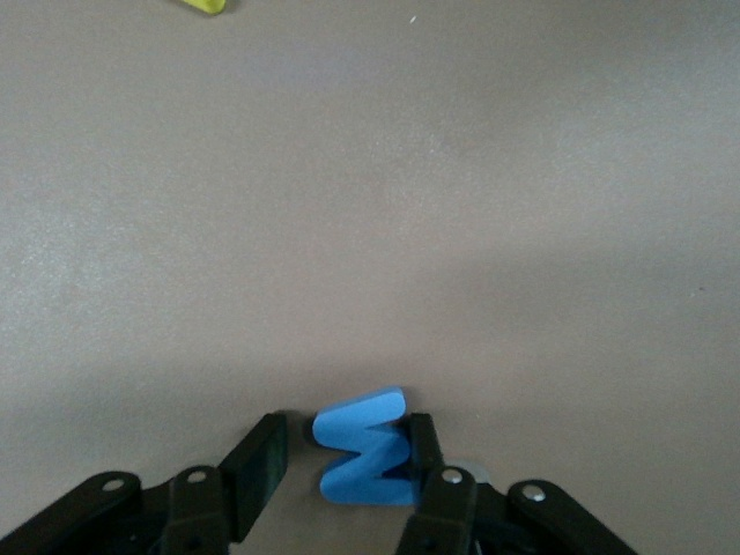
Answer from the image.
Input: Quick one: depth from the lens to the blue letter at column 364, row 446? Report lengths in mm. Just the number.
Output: 145
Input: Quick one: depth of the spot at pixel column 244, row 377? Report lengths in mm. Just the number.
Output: 153
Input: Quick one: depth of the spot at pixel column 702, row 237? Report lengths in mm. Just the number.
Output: 158
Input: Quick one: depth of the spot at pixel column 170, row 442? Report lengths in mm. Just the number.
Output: 152
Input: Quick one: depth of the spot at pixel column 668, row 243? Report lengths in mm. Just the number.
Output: 158
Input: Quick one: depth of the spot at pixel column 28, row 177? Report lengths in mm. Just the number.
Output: 149
